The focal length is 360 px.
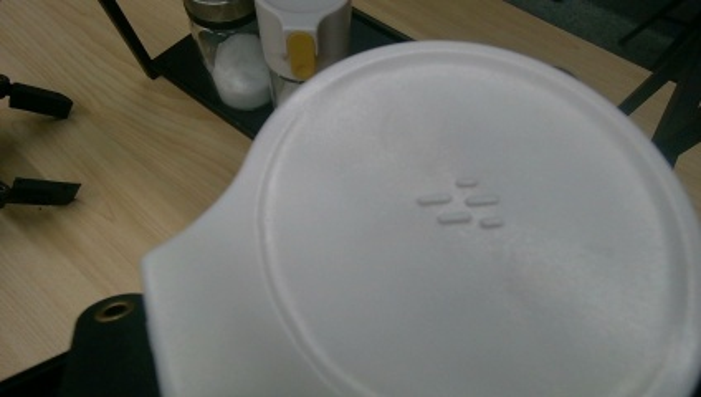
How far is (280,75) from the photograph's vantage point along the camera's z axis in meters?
0.24

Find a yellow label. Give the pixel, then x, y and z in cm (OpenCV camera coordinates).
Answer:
(306,42), at (-2.4, -8.9, 20.2)

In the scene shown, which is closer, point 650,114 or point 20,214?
point 20,214

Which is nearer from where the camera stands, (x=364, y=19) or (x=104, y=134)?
(x=104, y=134)

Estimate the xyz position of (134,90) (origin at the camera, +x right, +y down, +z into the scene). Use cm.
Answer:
(-21.4, -10.9, 35.5)

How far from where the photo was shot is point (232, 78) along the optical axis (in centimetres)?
29.6

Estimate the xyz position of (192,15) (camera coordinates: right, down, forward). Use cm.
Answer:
(-11.0, -12.9, 25.0)

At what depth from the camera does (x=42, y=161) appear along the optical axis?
31.5 cm

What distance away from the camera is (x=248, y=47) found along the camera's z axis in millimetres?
275

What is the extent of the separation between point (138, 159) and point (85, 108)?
86mm

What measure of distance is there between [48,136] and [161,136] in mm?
101

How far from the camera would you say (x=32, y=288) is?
26.7 centimetres

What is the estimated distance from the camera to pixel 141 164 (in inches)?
12.53

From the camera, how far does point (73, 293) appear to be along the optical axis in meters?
0.27

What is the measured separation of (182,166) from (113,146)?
0.07m

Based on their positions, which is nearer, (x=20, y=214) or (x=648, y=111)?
(x=20, y=214)

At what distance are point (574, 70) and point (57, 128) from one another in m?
0.53

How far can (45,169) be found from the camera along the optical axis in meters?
0.31
